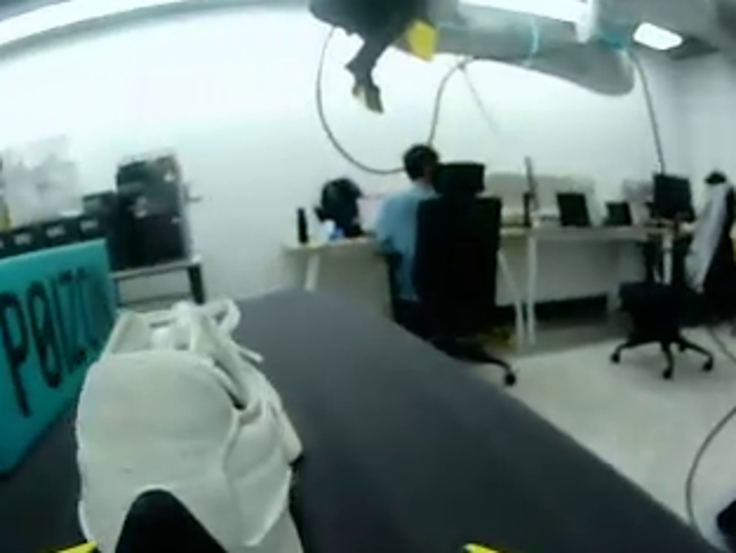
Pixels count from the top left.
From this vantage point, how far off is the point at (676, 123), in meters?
4.008 meters
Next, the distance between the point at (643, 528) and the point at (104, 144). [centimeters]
337.4 centimeters
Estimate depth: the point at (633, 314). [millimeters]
2817 millimeters
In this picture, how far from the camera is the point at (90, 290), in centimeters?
53.6 centimeters
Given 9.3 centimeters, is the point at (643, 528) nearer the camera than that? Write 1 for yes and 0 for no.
0
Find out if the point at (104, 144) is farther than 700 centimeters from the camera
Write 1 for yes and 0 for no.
0
